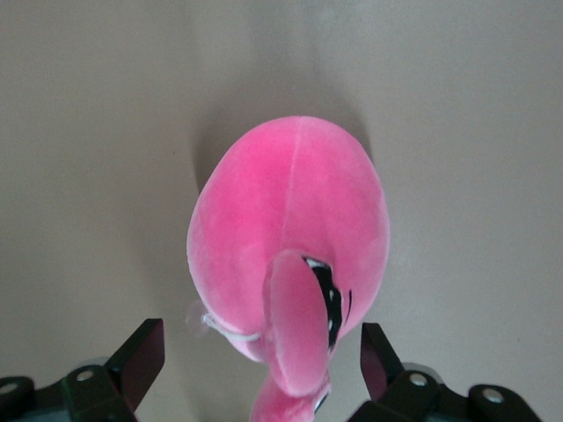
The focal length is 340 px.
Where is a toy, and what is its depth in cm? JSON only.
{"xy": [290, 238], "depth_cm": 17.9}
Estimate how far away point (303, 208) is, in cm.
18.5
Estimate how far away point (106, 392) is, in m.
0.098
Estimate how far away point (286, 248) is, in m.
0.177
